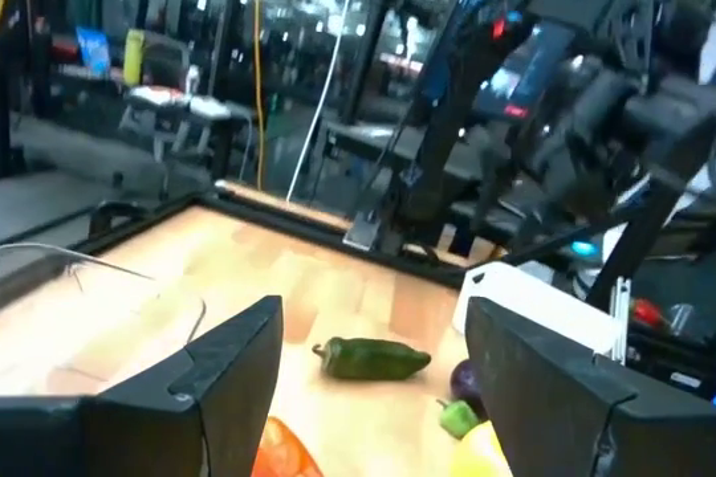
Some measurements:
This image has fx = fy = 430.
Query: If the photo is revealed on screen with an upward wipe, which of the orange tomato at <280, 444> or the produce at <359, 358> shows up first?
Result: the orange tomato
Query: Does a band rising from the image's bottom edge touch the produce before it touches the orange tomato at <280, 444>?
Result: no
